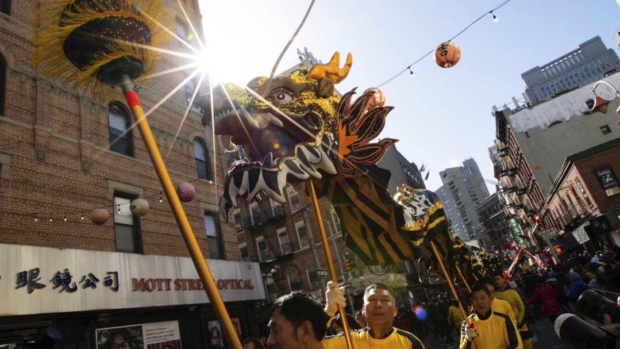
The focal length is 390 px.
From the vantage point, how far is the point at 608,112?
30.7 meters

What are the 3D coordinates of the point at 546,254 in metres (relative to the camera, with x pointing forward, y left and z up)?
(32.57, -20.29, -6.89)

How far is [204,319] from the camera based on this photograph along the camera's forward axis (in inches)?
501

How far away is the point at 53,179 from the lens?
10.6 m

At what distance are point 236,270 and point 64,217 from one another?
6.16m

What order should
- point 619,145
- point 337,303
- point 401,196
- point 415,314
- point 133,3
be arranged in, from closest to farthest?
point 133,3, point 337,303, point 401,196, point 415,314, point 619,145

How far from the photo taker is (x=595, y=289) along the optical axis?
1870 millimetres

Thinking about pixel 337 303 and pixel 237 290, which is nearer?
pixel 337 303

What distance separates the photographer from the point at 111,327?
33.4 ft

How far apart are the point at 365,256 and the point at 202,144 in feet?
42.4

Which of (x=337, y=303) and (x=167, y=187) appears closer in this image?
(x=167, y=187)

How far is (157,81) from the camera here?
15623 millimetres

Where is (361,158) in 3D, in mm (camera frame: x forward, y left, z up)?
(3948, -527, 161)

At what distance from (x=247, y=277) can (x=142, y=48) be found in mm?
13918

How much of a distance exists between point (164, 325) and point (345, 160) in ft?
32.7

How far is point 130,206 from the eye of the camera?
1098 centimetres

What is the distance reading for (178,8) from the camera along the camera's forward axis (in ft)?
59.1

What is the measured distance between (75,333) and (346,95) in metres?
9.17

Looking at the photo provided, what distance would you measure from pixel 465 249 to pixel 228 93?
5.52 meters

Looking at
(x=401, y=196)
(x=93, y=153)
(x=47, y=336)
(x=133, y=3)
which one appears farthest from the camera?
(x=93, y=153)

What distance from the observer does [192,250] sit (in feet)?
5.89

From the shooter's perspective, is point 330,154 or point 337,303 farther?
point 330,154

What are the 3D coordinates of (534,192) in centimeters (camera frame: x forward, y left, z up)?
(4145, -2432, -199)
